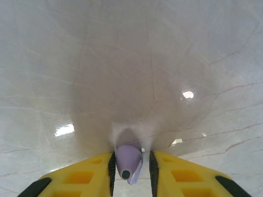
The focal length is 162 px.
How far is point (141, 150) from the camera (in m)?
0.090
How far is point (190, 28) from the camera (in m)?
0.060
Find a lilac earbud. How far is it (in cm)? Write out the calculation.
Position in the image: (127, 161)
Edge pixels: (127, 142), (132, 184)
Span in pixels = sqrt((132 - 127)^2 + (184 - 142)^2) = 42 px
True span: about 2.3 cm
Depth = focal length * true span / span in pixels = 162 * 2.3 / 42 = 8.9 cm
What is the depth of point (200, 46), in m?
0.064
